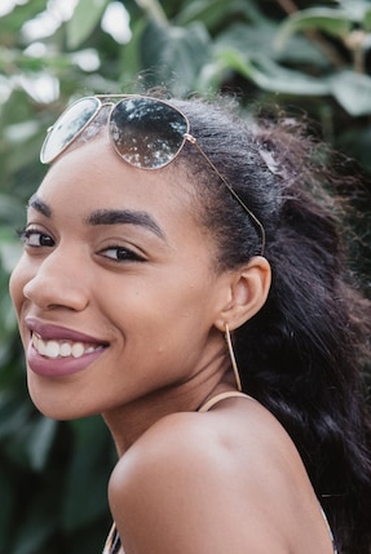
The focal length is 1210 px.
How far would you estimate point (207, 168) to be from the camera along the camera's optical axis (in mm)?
1324

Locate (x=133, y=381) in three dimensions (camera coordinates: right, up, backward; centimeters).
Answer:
(-5, -11, -125)

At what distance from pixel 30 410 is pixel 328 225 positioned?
3.45 ft

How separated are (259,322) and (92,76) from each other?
1.17m

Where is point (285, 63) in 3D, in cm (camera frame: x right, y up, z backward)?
(19, 42, -238)

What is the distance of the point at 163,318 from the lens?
4.05 ft

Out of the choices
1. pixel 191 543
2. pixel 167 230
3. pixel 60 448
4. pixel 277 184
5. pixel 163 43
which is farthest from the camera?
pixel 60 448

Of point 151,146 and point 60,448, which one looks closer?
point 151,146

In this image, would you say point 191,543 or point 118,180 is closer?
point 191,543

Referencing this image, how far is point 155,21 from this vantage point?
214cm

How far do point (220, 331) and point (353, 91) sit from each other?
84cm

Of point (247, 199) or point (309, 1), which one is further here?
point (309, 1)

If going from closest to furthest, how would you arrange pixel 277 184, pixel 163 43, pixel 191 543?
1. pixel 191 543
2. pixel 277 184
3. pixel 163 43

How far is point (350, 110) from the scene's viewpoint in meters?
1.97

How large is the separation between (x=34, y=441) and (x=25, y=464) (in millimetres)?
149

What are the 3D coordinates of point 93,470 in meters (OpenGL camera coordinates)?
(-0.17, -0.36, -2.22)

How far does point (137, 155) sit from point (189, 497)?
0.39 meters

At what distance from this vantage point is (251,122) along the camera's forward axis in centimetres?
177

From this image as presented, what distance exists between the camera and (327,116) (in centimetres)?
217

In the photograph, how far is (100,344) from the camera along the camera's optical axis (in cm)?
123

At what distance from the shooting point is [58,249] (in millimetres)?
1246

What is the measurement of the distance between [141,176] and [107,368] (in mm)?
203

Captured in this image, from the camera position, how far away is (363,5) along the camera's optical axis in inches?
84.1
